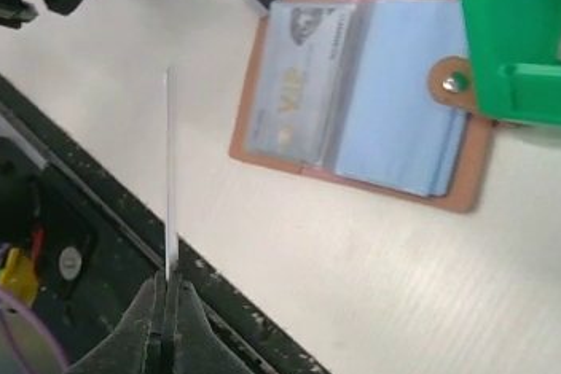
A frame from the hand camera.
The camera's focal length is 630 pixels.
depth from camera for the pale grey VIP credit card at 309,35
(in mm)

358

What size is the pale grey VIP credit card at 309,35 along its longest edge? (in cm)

9.1

